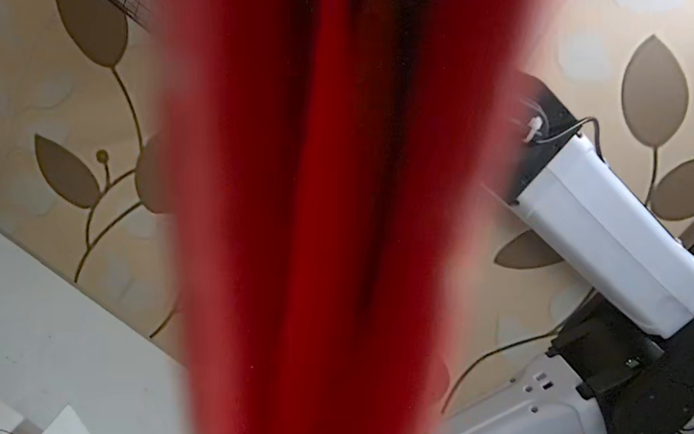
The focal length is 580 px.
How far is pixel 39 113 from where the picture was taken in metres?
0.71

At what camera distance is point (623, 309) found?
41.9 cm

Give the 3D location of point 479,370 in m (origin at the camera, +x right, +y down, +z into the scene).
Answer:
(0.176, 0.199, 0.801)

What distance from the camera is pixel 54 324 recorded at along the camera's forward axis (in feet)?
1.95

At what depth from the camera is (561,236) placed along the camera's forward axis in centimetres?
37.7

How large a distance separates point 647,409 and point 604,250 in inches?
5.20

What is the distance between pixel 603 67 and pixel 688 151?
14.2cm

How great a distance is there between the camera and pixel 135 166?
732 millimetres

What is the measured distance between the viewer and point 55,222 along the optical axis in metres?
0.74

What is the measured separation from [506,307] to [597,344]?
0.34 m

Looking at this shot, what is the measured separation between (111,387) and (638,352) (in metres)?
0.49

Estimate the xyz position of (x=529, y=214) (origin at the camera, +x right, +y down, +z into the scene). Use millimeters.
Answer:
(106, 1, 364)

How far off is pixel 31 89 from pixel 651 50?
742mm

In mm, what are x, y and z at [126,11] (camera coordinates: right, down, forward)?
(-231, -198, 591)

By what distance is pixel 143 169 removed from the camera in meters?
0.73

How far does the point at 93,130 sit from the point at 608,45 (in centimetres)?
62.3

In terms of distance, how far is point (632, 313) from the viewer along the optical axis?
0.42 m

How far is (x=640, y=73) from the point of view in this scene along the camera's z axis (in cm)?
72.5
